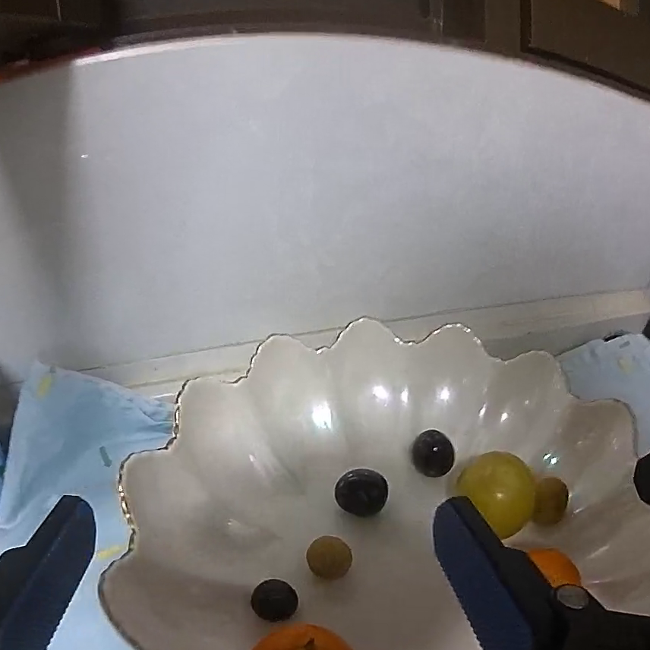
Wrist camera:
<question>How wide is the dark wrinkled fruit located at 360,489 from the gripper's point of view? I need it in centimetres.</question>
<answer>around 3.0 cm</answer>
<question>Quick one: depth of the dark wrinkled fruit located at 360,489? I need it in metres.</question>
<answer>around 0.243 m</answer>
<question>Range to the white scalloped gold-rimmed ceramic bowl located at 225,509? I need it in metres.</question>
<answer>around 0.246 m</answer>
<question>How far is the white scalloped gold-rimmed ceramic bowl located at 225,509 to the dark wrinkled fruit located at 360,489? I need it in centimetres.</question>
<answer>around 7.4 cm</answer>
